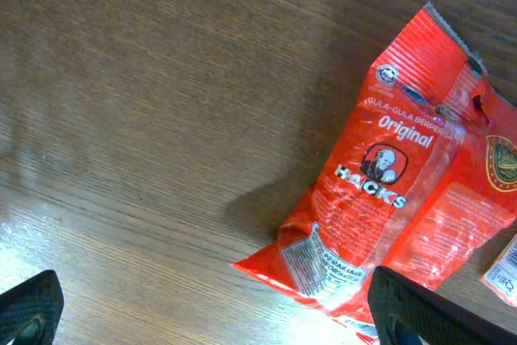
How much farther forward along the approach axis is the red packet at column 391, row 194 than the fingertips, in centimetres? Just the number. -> 5.1
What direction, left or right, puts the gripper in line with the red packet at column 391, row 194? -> right
